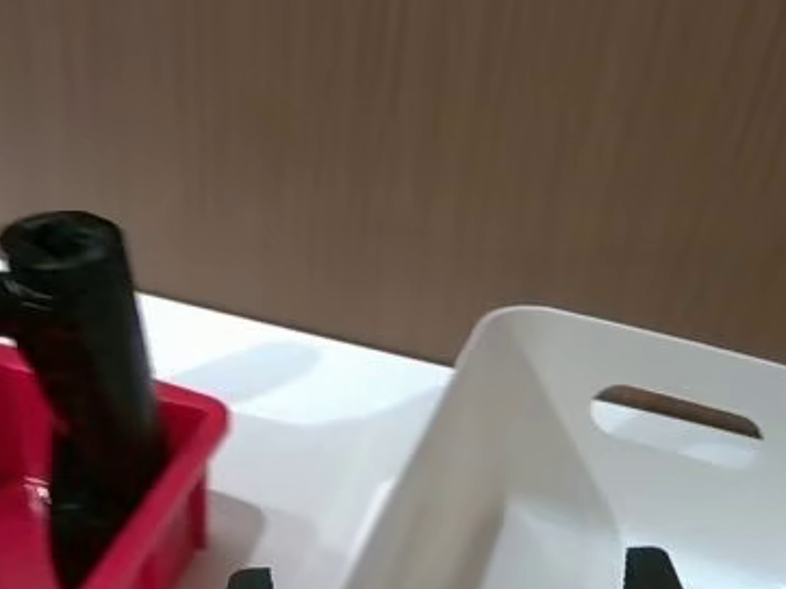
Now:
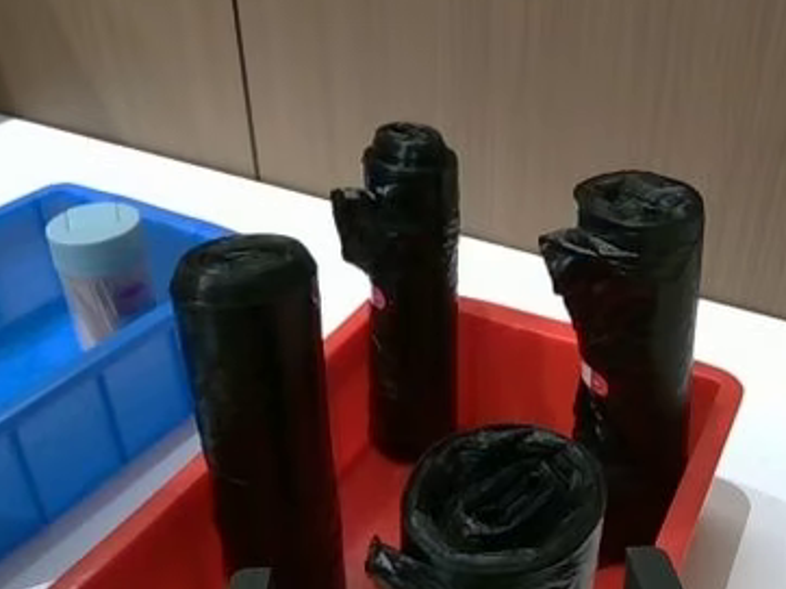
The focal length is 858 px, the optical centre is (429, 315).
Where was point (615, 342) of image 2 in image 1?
[69, 379]
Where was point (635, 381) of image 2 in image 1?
[94, 417]
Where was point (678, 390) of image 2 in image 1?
[141, 421]
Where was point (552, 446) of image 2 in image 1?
out of view
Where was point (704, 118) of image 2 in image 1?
[246, 149]
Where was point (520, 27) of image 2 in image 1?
[61, 53]
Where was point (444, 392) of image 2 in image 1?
out of view
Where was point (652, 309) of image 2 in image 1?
[85, 348]
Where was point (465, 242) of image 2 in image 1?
hidden
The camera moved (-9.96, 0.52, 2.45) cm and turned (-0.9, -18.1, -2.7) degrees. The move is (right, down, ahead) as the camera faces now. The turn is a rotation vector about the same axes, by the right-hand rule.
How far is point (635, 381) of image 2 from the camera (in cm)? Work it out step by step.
Match in image 1: (94, 417)
Lens distortion: small
Without the rotation = (94, 417) rotated by (0.9, 18.1, 2.7) degrees = (377, 388)
Shift in x = 377 − 635 = -258 px
Pixels from centre = 377 − 429 = -52 px
Depth = (focal length × move right − pixels from centre × move ahead) ÷ shift = (858 × (-9.96) − (-52) × 2.45) ÷ (-258) = (-8545.68 − (-127.4)) ÷ (-258) = -8418.28 ÷ (-258) = 32.6 cm
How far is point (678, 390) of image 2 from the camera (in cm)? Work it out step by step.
Match in image 1: (141, 421)
Lens distortion: small
Without the rotation = (141, 421) rotated by (0.9, 18.1, 2.7) degrees = (418, 395)
Shift in x = 418 − 678 = -260 px
Pixels from centre = 418 − 429 = -11 px
Depth = (focal length × move right − pixels from centre × move ahead) ÷ shift = (858 × (-9.96) − (-11) × 2.45) ÷ (-260) = (-8545.68 − (-26.95)) ÷ (-260) = -8518.73 ÷ (-260) = 32.8 cm
